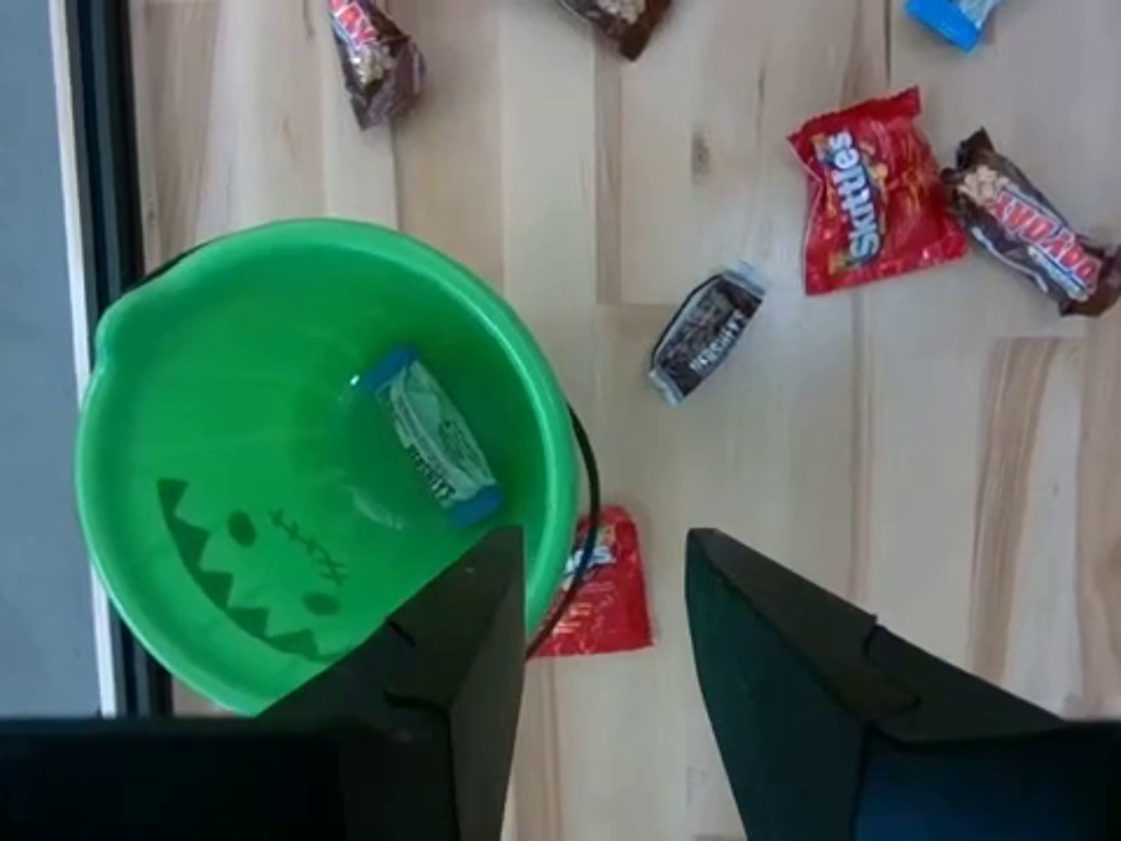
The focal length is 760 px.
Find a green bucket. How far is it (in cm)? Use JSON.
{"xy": [169, 400], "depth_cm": 27.5}
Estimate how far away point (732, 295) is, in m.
0.334
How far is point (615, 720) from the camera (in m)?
0.379
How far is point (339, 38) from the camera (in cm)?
33.8
